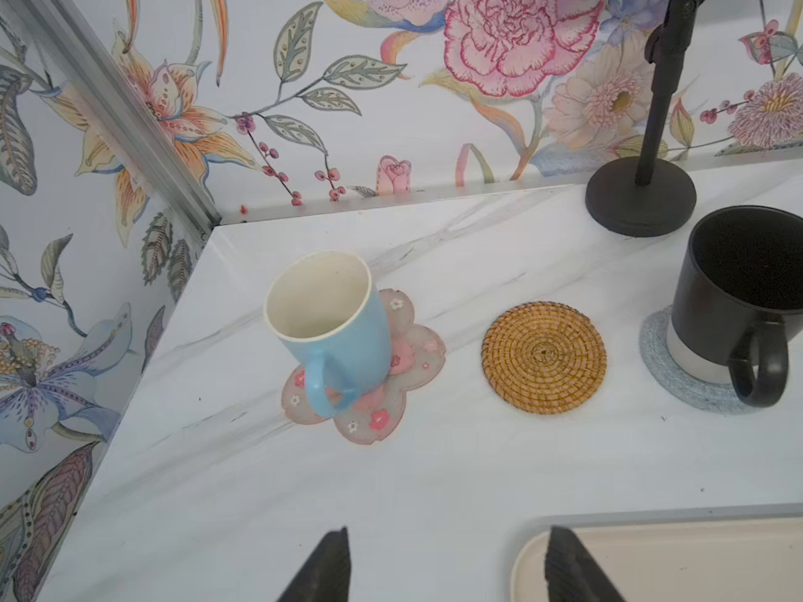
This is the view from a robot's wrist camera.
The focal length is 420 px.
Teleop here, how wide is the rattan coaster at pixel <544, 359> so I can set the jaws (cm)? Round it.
approx. 11 cm
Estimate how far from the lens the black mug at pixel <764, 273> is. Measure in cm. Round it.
approx. 31 cm
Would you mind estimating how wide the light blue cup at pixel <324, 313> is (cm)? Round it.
approx. 7 cm
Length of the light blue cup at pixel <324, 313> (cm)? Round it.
approx. 11 cm
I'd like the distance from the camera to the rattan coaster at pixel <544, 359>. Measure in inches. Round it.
approx. 14 in
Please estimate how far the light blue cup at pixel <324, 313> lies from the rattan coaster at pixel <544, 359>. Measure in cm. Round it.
approx. 20 cm
